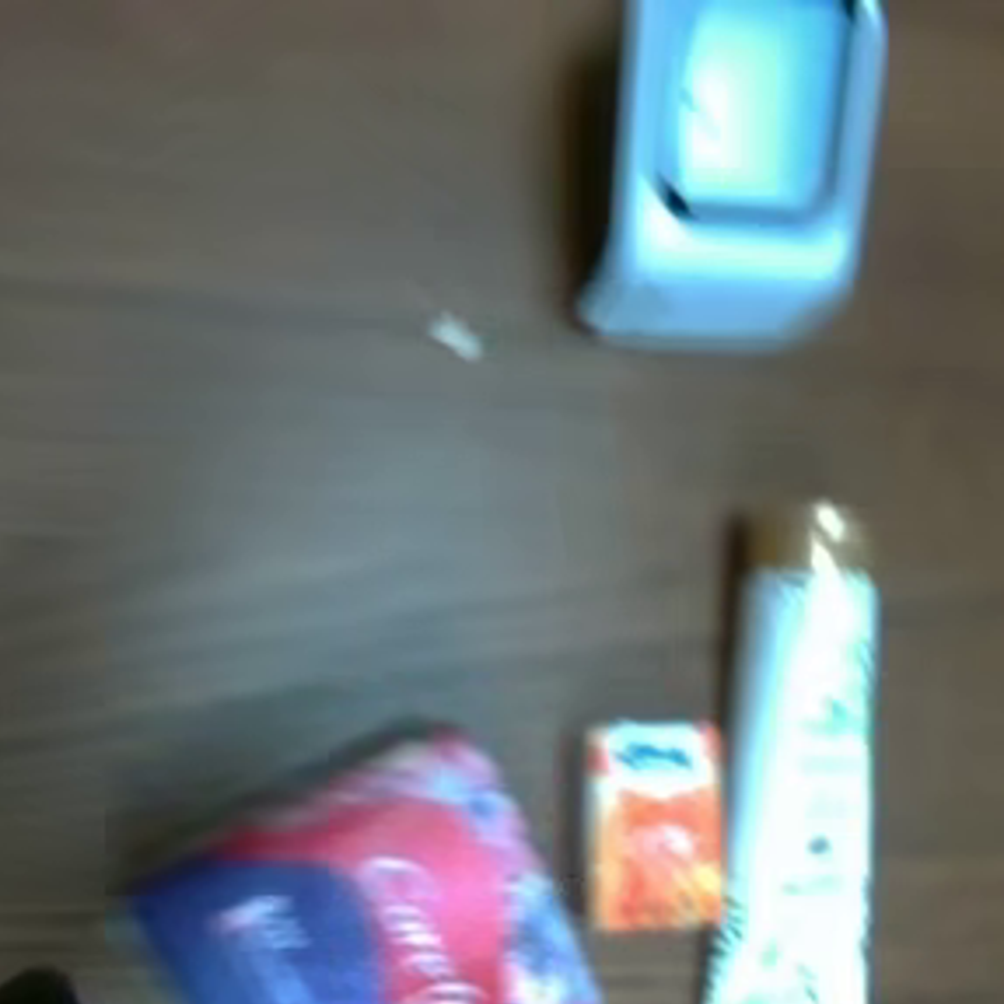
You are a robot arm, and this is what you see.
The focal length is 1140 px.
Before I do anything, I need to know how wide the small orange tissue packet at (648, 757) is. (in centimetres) about 5.3 cm
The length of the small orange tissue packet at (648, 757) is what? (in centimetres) about 7.5 cm
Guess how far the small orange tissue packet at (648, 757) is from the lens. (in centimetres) about 41.9 cm
